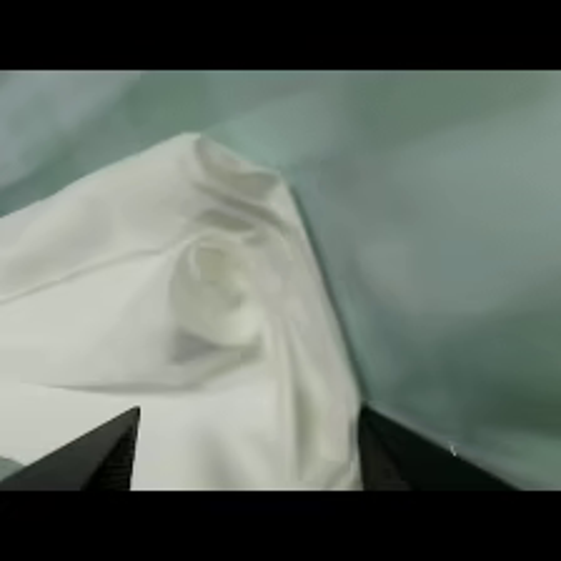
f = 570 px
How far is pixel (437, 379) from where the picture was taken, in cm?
Around 16.9 cm.
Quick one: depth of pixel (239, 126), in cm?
Around 17.5 cm.
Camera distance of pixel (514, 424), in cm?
Around 15.8 cm.
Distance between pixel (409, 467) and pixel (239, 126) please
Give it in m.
Around 0.110 m.
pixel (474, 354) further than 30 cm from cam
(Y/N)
N.
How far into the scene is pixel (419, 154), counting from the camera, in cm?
Around 14.1 cm.
